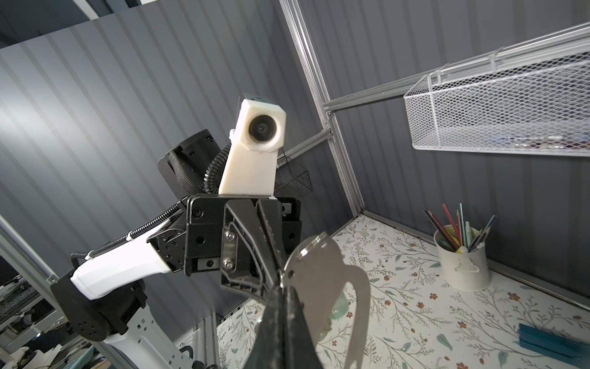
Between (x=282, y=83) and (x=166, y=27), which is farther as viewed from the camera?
(x=282, y=83)

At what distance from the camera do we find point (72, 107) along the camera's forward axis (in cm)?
56.1

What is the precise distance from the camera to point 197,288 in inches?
30.04

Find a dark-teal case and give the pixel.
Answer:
(555, 343)

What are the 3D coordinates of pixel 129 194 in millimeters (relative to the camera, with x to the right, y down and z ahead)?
(-476, 41, 638)

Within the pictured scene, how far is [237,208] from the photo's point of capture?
15.5 cm

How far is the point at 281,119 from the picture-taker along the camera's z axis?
156mm

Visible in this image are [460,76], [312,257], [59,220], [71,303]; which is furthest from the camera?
[59,220]

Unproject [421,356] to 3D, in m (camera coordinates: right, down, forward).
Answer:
(0.288, 0.345, 0.431)

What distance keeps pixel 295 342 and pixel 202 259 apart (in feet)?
0.427

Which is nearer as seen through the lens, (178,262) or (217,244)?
(217,244)

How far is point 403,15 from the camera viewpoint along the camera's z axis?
46.1 cm

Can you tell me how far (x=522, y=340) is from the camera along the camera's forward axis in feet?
1.250

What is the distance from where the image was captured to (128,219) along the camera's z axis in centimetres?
64.7

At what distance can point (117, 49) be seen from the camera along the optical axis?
57.9 cm

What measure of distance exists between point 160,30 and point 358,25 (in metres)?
0.569

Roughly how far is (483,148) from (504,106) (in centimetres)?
6.4

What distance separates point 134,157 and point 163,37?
34.7 centimetres
